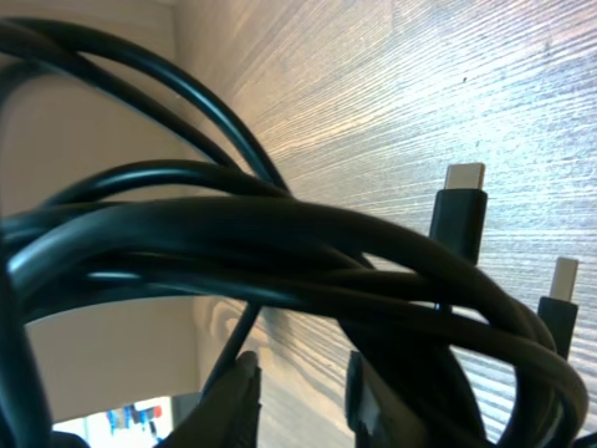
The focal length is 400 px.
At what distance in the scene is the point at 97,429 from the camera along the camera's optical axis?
2.015m

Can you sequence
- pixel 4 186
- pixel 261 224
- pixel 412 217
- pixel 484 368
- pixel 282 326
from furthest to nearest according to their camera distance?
pixel 4 186
pixel 282 326
pixel 412 217
pixel 484 368
pixel 261 224

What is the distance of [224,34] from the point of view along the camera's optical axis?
57.6 cm

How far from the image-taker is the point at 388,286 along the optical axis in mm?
84

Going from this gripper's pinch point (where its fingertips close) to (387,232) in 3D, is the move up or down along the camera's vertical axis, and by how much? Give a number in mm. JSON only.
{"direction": "up", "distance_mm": 33}

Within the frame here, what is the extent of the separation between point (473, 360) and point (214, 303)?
1.724 ft

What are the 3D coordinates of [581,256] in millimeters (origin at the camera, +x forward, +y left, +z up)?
(185, -133, -15)

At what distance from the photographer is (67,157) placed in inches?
28.87

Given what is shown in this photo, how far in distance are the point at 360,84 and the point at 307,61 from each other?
9.0cm

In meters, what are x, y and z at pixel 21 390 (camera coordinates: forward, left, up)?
(0.072, 0.049, -0.029)

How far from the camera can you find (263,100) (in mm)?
478

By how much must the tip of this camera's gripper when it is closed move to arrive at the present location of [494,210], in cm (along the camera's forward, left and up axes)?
(12.8, -10.8, 4.2)

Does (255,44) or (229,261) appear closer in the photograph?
(229,261)

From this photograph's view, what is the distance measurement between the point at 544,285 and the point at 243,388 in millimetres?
187

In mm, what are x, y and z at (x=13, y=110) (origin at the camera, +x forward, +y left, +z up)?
(696, 487, 195)

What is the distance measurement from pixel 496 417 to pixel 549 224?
0.117 m

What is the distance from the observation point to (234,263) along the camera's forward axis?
0.080 metres

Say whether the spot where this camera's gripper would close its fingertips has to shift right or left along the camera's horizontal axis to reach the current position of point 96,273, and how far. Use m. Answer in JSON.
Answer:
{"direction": "left", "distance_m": 0.043}

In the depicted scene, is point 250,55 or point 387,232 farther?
point 250,55

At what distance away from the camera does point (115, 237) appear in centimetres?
7.6

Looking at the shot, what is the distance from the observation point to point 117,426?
190.9cm

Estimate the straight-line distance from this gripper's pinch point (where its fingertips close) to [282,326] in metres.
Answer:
0.387

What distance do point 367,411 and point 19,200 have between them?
0.804 m

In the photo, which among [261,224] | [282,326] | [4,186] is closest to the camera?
[261,224]

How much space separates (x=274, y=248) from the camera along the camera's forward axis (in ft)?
0.263

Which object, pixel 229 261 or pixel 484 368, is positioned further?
pixel 484 368

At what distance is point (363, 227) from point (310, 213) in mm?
11
